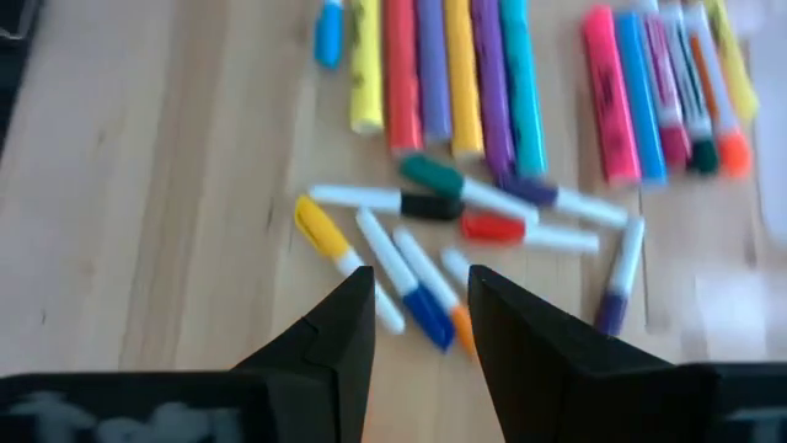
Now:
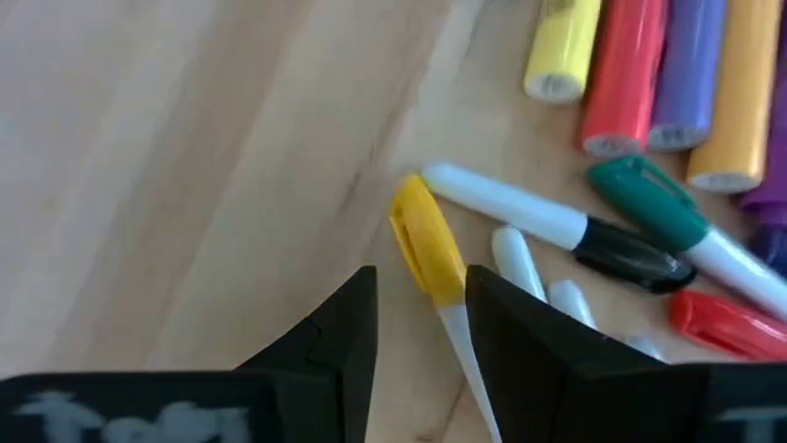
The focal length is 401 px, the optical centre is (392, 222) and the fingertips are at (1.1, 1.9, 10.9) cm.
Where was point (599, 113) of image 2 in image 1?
[394, 136]
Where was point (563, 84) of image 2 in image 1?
[371, 125]
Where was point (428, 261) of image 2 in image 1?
[325, 241]
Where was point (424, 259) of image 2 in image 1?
[322, 240]
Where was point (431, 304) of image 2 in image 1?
[331, 263]
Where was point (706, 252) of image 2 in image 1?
[466, 194]
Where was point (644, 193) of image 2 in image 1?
[428, 172]
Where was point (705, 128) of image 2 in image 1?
[450, 131]
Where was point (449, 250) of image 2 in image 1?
[335, 232]
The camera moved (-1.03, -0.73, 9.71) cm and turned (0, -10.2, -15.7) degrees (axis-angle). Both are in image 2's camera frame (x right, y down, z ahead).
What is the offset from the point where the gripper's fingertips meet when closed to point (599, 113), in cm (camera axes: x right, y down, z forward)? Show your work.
Match in image 1: (394, 136)
Lens distortion: small
Corrected for the turn = (394, 136) rotated by (0, 10.2, 15.7) degrees = (489, 148)
Shift in x = 489 − 599 = -110 px
Pixels from centre = 489 − 392 = 97 px
Depth = (focal length × move right − pixels from centre × move ahead) / shift = (401 × (-1.03) − 97 × 9.71) / (-110) = (-413.03 − 941.87) / (-110) = -1354.9 / (-110) = 12.3 cm
Right of the camera = (x − centre x) × depth / focal length = (599 − 392) × 12.3 / 401 = 6.3 cm
Down from the camera = (y − centre y) × depth / focal length = (113 − 222) × 12.3 / 401 = -3.3 cm
Offset = (right, down, depth) − fingertips = (6.3, -3.3, 12.3) − (1.1, 1.9, 10.9) = (5.2, -5.2, 1.4) cm
If I closed now, would that point be between the fingertips? no
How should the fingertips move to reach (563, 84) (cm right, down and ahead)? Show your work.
Match in image 1: (371, 125)
Lens distortion: small
Corrected for the turn = (371, 125) rotated by (0, 10.2, 15.7) degrees = (469, 132)
Shift in x = 469 − 563 = -94 px
Pixels from centre = 469 − 392 = 77 px
Depth = (focal length × move right − pixels from centre × move ahead) / shift = (401 × (-1.03) − 77 × 9.71) / (-94) = (-413.03 − 747.67) / (-94) = -1160.7 / (-94) = 12.3 cm
Right of the camera = (x − centre x) × depth / focal length = (563 − 392) × 12.3 / 401 = 5.2 cm
Down from the camera = (y − centre y) × depth / focal length = (84 − 222) × 12.3 / 401 = -4.2 cm
Offset = (right, down, depth) − fingertips = (5.2, -4.2, 12.3) − (1.1, 1.9, 10.9) = (4.1, -6.1, 1.4) cm
If I closed now, would that point be between the fingertips? no
